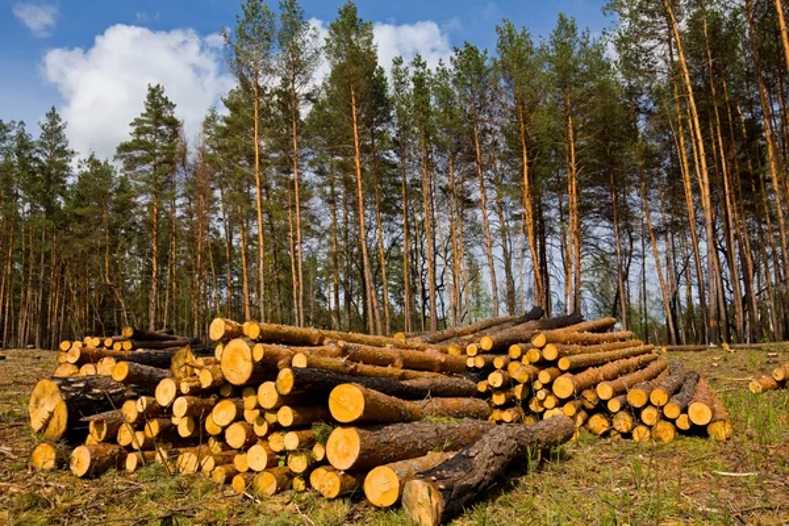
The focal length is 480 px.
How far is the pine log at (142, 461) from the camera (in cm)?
518.8
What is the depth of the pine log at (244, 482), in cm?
466.4
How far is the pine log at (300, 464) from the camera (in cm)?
449.6
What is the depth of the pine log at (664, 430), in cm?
623.0
